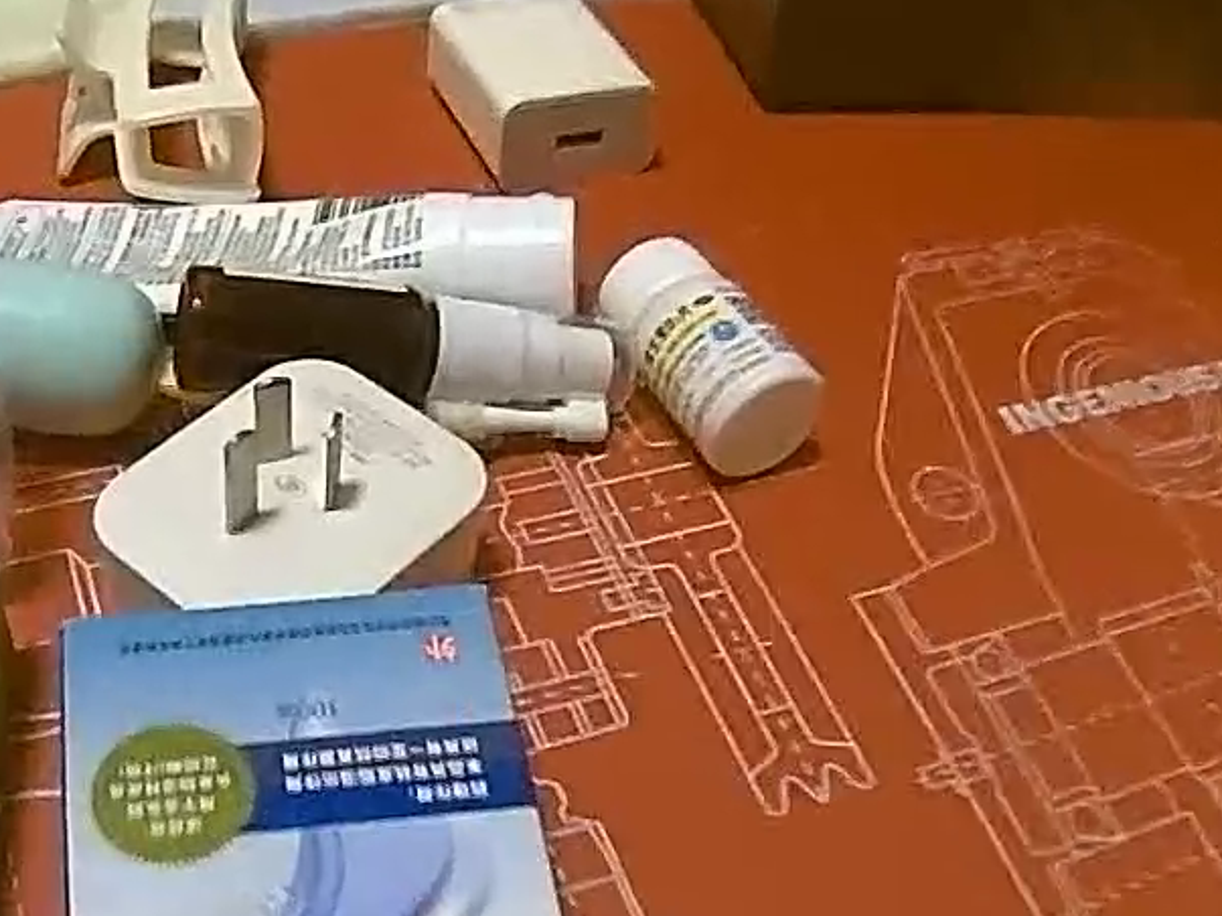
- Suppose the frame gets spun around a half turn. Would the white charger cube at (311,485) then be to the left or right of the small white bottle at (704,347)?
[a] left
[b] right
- b
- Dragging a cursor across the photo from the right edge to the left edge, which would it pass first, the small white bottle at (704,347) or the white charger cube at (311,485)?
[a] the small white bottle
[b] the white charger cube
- a
